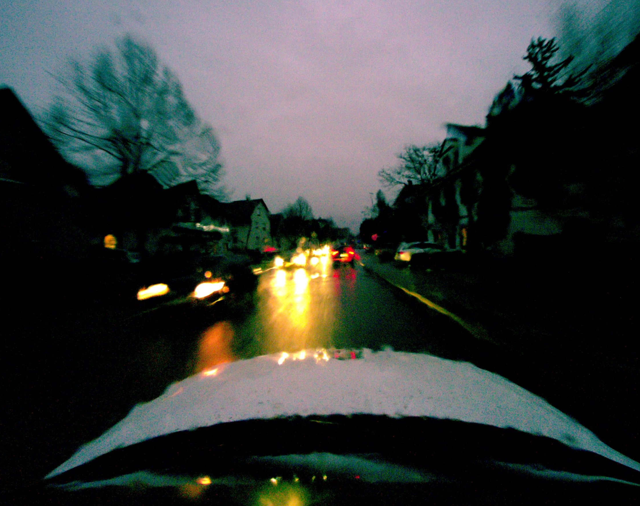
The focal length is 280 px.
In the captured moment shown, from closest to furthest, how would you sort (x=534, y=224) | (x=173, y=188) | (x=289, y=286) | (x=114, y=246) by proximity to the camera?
1. (x=289, y=286)
2. (x=173, y=188)
3. (x=534, y=224)
4. (x=114, y=246)

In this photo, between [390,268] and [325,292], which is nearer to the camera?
[325,292]

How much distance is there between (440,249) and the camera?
1764 centimetres

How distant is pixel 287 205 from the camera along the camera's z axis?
48.4 m

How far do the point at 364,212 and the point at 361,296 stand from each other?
95.3 feet

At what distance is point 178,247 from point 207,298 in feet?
73.7

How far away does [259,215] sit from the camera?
5325 centimetres

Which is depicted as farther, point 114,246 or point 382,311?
point 114,246

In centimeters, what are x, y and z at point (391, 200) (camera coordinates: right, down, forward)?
(906, -660, 3470)

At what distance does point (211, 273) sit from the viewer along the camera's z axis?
23.5 feet

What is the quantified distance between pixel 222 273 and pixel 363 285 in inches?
211

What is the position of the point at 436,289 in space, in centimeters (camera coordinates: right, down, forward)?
(356, 111, 833)

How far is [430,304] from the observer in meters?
6.75

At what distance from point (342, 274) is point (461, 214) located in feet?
31.7

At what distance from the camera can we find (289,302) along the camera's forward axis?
26.0 feet

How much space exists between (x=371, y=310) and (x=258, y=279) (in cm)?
484

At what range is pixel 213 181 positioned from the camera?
511 inches

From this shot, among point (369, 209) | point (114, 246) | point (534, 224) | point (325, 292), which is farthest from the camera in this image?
point (369, 209)

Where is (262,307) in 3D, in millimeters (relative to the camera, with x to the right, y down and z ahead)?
(-1481, 1392, 7376)

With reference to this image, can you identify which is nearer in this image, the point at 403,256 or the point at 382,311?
the point at 382,311

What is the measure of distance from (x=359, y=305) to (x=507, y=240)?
12945 mm

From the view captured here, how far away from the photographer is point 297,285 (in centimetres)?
1106

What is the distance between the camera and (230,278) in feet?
24.9
